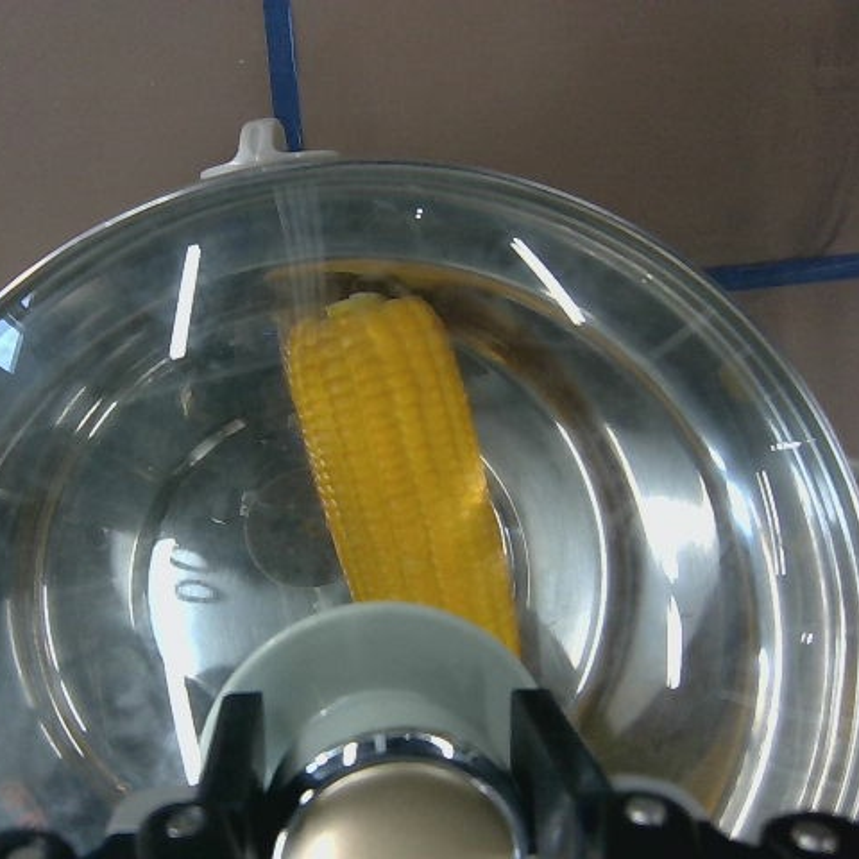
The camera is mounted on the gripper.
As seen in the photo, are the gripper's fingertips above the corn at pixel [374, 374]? no
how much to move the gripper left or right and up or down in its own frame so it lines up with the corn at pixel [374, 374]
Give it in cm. right 0.1 centimeters; up 6.8 centimeters
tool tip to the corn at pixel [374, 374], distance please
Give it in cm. 9.5 centimeters
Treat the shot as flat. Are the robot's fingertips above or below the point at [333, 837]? above
